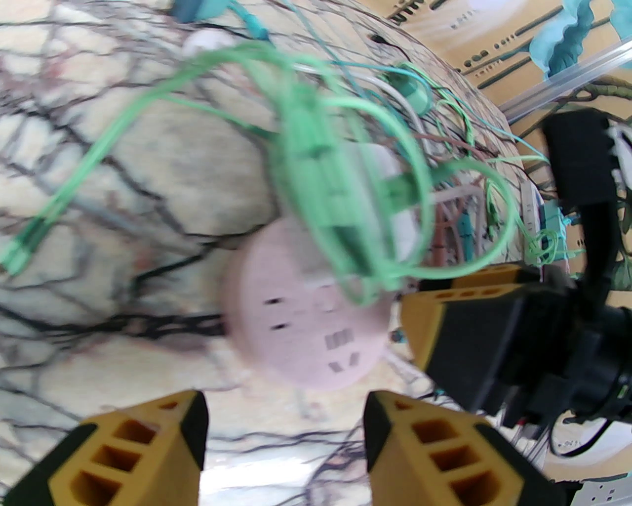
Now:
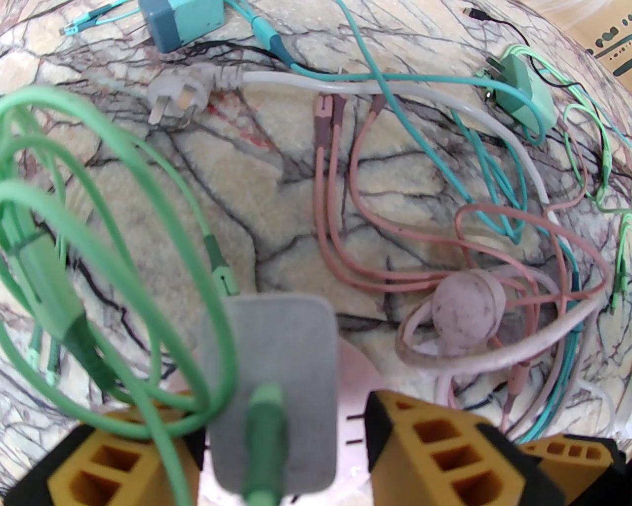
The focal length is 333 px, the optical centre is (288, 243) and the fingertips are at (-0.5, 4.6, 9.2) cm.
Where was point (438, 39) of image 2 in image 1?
[352, 52]
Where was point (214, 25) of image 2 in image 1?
[216, 14]
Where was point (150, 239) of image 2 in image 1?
[182, 144]
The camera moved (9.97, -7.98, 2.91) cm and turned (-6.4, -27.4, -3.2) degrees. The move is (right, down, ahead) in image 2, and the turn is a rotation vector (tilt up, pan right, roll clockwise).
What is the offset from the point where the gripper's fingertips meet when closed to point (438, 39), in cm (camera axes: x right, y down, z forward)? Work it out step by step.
Match in image 1: (352, 52)
Lens distortion: too large to triangulate
Estimated depth ≈ 18.6 cm
Right of the camera ≈ 11.0 cm
Down from the camera ≈ -15.0 cm
Offset = (right, down, depth) - fingertips = (11.0, -15.0, 18.6) - (-0.5, 4.6, 9.2) = (11.5, -19.6, 9.4) cm
Between the fingers? no
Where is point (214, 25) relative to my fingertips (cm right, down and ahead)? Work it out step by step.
Match in image 1: (216, 14)
Lens distortion: small
Without the rotation = (216, 14) rotated by (6.4, 27.4, 3.2) degrees = (395, -51)
Parallax in x = 395 - 214 = 181 px
Pixels from centre = 395 - 288 = 107 px
Depth = (focal length * move right - pixels from centre * move ahead) / parallax = (333 * 9.97 - 107 * 2.91) / 181 = (3320.01 - 311.37) / 181 = 3008.64 / 181 = 16.6 cm
Right of the camera ≈ -4.6 cm
Down from the camera ≈ -13.5 cm
Offset = (right, down, depth) - fingertips = (-4.6, -13.5, 16.6) - (-0.5, 4.6, 9.2) = (-4.1, -18.1, 7.4) cm
Between the fingers? no
